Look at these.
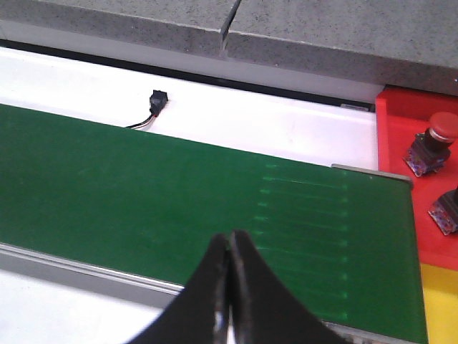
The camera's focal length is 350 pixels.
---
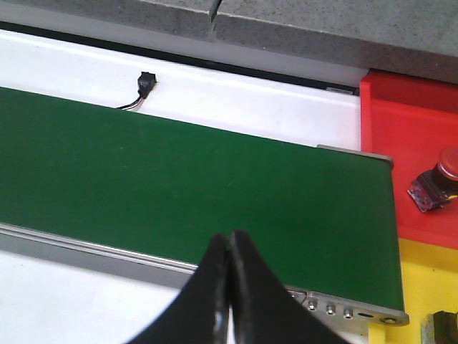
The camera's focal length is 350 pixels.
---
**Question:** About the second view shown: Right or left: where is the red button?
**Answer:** Right.

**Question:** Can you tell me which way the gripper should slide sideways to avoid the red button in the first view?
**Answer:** Left.

